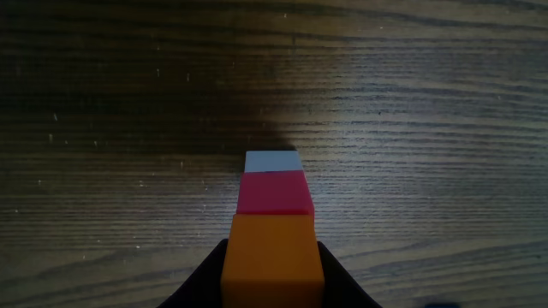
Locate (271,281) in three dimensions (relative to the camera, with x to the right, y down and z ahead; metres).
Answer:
(0.001, 0.031, 0.069)

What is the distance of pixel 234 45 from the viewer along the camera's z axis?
0.392ft

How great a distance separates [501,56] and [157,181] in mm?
175

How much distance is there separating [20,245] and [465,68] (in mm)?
251

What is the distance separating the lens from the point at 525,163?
0.148 metres

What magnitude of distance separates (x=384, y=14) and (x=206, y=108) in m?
0.088

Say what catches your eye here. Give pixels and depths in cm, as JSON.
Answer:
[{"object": "white cube", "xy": [274, 161], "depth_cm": 12.7}, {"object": "orange cube", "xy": [272, 252], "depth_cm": 7.6}, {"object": "red cube", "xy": [274, 194], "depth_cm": 10.0}]

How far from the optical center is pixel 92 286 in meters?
0.169

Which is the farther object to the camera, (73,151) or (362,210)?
(362,210)

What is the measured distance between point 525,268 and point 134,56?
0.258m

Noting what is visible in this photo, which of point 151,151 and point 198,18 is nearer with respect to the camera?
point 198,18

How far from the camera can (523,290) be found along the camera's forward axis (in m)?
0.185

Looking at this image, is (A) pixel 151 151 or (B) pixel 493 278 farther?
(B) pixel 493 278

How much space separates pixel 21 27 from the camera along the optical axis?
0.373 feet

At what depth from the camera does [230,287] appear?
0.069 m

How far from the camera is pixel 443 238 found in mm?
165

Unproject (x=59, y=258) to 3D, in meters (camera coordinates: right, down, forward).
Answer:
(-0.122, 0.061, 0.160)

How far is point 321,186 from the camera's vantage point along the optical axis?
0.486 ft
